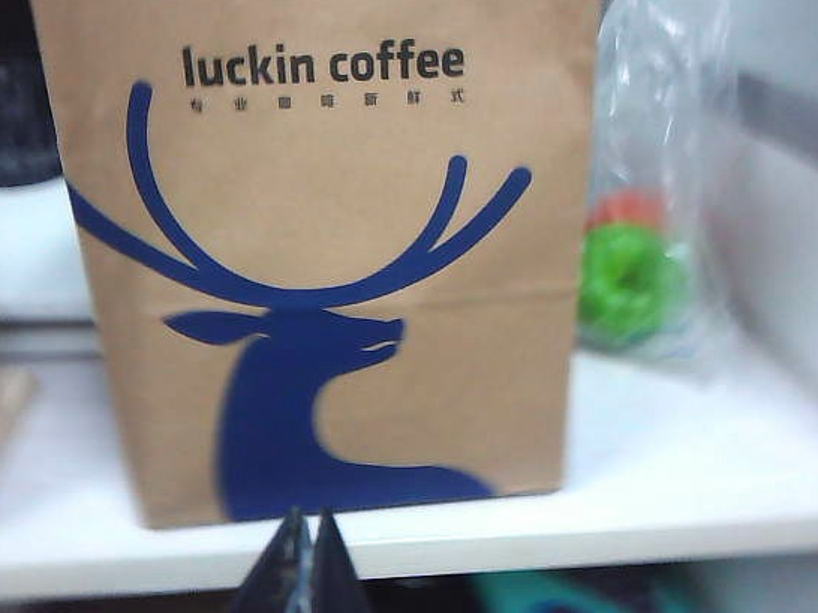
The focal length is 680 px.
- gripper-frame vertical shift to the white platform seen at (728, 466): Down: 21 centimeters.
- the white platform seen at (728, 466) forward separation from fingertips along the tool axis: 20 centimeters.
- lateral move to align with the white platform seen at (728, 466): Right: 19 centimeters.
